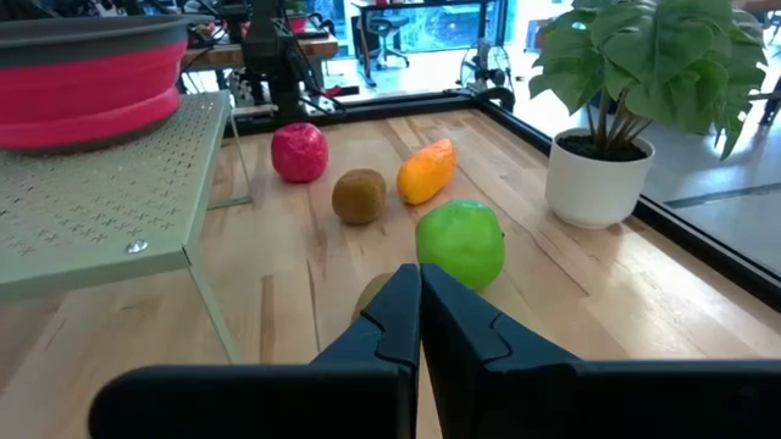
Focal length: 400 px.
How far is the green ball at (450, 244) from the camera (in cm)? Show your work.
Physical span ≈ 6.9 cm
Edges: (416, 244), (503, 244)
Span in the image = 503 - 416 = 87 px
Depth = focal length * physical span / span in the image = 400 * 6.9 / 87 = 31.7 cm
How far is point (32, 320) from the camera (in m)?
0.336
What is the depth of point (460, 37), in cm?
453.5
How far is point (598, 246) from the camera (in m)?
0.392
